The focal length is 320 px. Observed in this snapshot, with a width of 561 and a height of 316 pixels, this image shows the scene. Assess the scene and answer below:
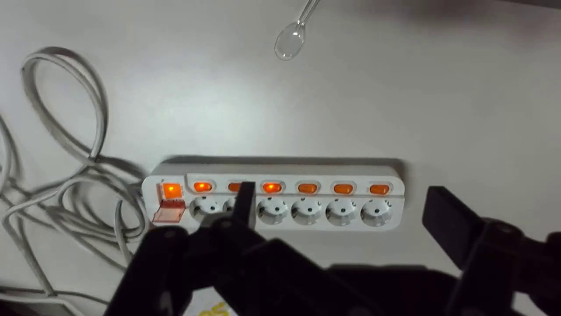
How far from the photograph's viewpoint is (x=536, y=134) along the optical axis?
1.244 feet

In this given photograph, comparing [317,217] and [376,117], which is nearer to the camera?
[376,117]

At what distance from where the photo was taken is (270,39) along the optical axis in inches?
13.75

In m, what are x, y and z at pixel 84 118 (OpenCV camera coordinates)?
(-0.243, -0.051, 0.396)

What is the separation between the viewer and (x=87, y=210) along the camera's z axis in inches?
17.81

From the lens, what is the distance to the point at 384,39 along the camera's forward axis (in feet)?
1.129

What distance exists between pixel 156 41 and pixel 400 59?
0.885 feet

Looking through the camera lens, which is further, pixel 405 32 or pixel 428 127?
pixel 428 127

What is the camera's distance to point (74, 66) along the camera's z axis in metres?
0.371

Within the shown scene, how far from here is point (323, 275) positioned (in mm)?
84

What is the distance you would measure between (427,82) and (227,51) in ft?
0.740

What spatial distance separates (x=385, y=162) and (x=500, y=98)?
144 millimetres

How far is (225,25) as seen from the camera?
1.133ft

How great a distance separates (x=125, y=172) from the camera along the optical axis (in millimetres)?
425

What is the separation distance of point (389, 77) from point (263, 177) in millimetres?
183

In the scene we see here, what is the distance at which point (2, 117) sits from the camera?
1.315 feet

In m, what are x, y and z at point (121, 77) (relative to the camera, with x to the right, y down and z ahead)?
(-0.187, -0.096, 0.373)

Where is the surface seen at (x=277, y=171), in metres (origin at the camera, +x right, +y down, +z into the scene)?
(-0.005, 0.015, 0.384)

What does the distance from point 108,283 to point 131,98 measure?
310mm

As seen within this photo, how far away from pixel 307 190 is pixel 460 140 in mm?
194

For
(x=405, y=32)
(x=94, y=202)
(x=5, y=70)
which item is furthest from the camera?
(x=94, y=202)

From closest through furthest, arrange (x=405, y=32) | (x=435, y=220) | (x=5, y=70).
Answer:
1. (x=435, y=220)
2. (x=405, y=32)
3. (x=5, y=70)

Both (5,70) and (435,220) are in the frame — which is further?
(5,70)
